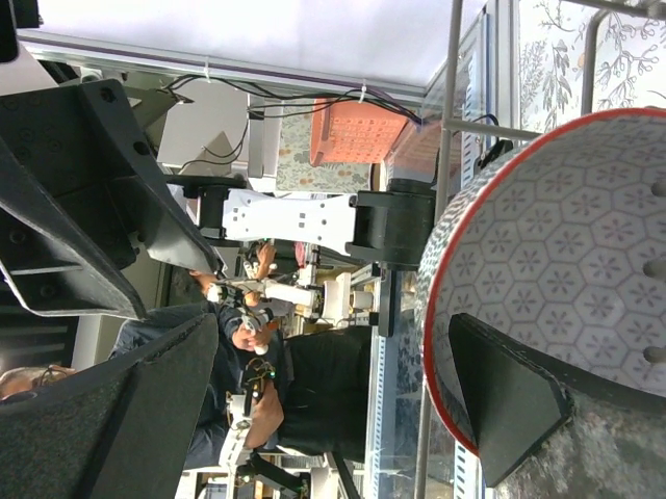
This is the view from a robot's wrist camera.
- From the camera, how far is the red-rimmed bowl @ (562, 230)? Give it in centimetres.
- 14.1 cm.
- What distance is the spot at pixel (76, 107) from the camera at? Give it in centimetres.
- 21.6 cm.
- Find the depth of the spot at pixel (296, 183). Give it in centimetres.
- 216.1 cm.
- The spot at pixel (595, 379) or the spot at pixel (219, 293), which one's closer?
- The spot at pixel (595, 379).
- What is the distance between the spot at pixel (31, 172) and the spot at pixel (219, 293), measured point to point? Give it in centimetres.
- 105.7 cm.
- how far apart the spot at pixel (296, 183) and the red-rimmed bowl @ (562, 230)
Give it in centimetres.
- 207.5 cm.
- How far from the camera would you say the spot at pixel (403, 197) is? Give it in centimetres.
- 38.1 cm.
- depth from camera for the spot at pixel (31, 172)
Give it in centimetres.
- 20.3 cm.
